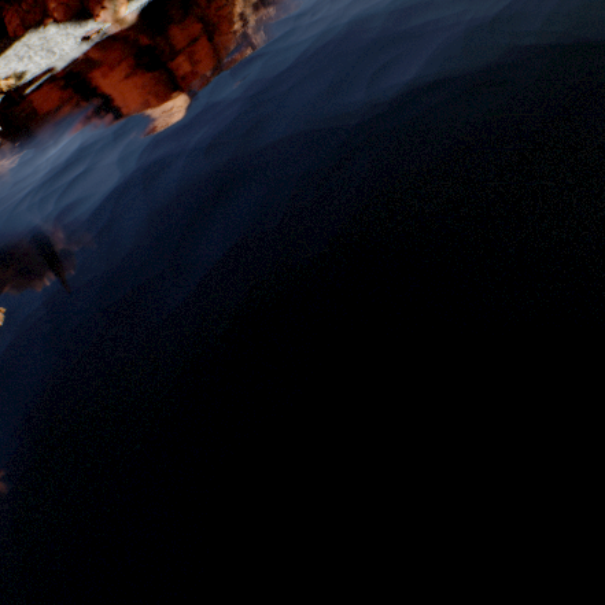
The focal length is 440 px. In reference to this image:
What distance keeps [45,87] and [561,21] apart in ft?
140

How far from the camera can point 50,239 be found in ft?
66.8

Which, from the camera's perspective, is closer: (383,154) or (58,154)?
(383,154)

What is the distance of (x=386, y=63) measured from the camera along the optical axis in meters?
16.0

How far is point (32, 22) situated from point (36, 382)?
54.8 m

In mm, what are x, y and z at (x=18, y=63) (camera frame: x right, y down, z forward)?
(-30401, -26082, 48611)

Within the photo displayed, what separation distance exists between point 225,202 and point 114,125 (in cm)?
1442

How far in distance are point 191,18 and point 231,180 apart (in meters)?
25.0

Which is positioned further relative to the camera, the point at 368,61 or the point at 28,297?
the point at 28,297

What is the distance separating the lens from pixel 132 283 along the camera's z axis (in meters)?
15.4

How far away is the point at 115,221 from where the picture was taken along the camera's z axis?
18.5 meters

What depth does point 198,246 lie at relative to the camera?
14832mm

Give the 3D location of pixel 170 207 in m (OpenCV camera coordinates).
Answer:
(-4.92, -3.71, 17.13)

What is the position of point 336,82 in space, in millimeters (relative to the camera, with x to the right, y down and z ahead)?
(1420, -8986, 16908)

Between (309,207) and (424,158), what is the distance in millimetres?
3738

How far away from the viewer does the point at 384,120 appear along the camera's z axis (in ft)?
45.7

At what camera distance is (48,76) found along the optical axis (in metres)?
42.6

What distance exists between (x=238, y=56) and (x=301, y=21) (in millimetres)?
4009

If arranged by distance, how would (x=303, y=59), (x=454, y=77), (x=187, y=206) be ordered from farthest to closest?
(x=303, y=59) > (x=187, y=206) > (x=454, y=77)

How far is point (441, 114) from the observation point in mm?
12718

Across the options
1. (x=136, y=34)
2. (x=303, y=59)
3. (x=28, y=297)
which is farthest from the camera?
(x=136, y=34)

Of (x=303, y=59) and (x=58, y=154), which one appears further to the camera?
(x=58, y=154)

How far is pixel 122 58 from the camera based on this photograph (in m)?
34.5
